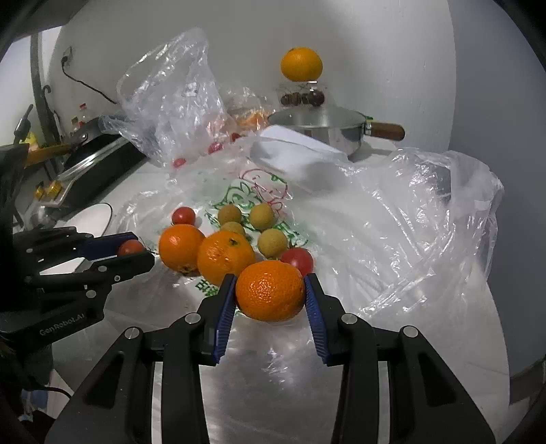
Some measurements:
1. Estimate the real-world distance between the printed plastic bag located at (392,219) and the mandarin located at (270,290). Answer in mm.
Straight line: 92 mm.
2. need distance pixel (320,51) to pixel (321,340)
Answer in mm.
Estimated: 627 mm.
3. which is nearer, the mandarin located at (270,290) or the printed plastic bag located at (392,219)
The mandarin is the nearer one.
